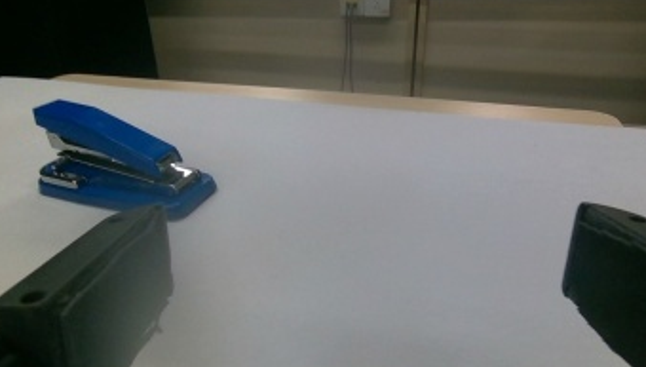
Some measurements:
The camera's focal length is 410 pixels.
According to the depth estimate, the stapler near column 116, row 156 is 0.279 m from the camera.
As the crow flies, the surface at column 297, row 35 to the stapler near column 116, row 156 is 1.347 m.
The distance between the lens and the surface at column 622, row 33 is 1.272 m.
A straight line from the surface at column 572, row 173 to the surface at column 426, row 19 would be 1.246 m long.
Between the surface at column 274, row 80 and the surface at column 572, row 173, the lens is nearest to the surface at column 572, row 173.
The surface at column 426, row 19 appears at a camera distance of 1.398 m.
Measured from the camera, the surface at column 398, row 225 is 0.255 m away.
